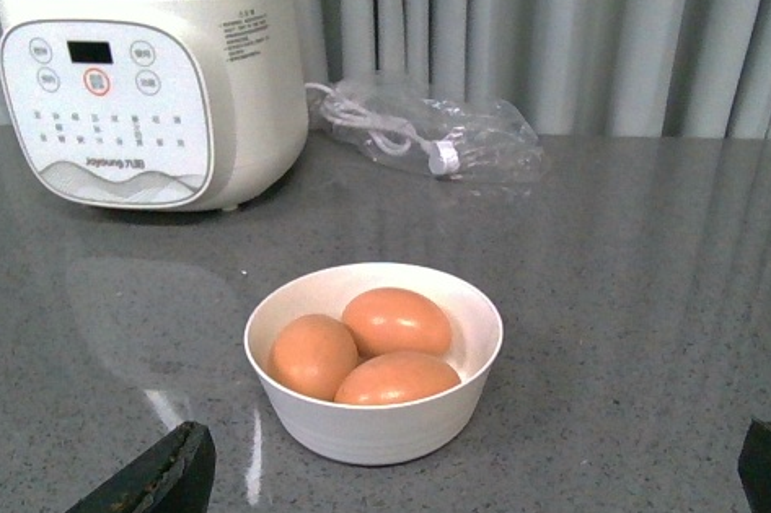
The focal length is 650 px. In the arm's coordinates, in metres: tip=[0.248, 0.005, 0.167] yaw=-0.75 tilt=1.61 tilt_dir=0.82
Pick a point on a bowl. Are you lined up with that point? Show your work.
Bowl: pixel (398, 432)
Going straight down, the gripper lands: below the image
Error right in the image ≈ -0.016 m
Error up in the image ≈ 0.131 m
Image right, in the arm's axes = (cos(yaw), sin(yaw)) = (cos(-0.75), sin(-0.75)) = (0.732, -0.682)
Image up, in the arm's axes = (-sin(yaw), cos(yaw)) = (0.682, 0.732)
Move = error right · image right + error up · image up = -0.016 · (0.732, -0.682) + 0.131 · (0.682, 0.732) = (0.078, 0.107) m
New position = tip + move = (0.248, 0.005) + (0.078, 0.107) = (0.326, 0.112) m
Length of the move = √(0.078² + 0.107²) = 0.132 m
Lined up (within 0.02 m)? 0.132 ≥ 0.02, so no
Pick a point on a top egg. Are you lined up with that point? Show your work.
Top egg: pixel (387, 320)
Going straight down, the gripper lands: below the image
Error right in the image ≈ -0.023 m
Error up in the image ≈ 0.202 m
Image right, in the arm's axes = (cos(yaw), sin(yaw)) = (cos(-0.75), sin(-0.75)) = (0.732, -0.682)
Image up, in the arm's axes = (-sin(yaw), cos(yaw)) = (0.682, 0.732)
Move = error right · image right + error up · image up = -0.023 · (0.732, -0.682) + 0.202 · (0.682, 0.732) = (0.121, 0.164) m
New position = tip + move = (0.248, 0.005) + (0.121, 0.164) = (0.369, 0.169) m
Length of the move = √(0.121² + 0.164²) = 0.204 m
Lined up (within 0.02 m)? 0.204 ≥ 0.02, so no
